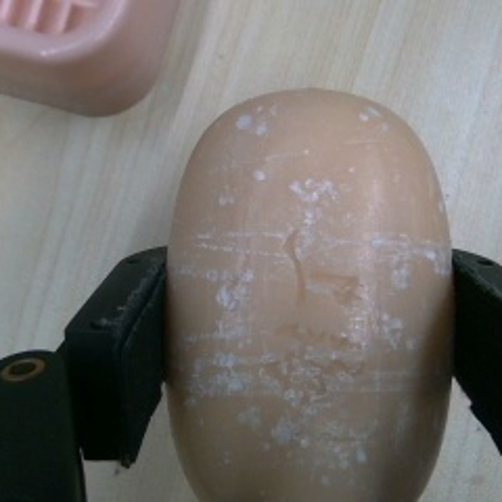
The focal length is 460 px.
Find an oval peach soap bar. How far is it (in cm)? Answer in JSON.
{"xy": [310, 308], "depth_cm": 7.2}
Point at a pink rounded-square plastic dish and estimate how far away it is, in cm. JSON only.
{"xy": [61, 53], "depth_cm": 11.5}
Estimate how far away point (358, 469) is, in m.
0.07
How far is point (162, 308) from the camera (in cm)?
8.4
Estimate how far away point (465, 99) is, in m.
0.15
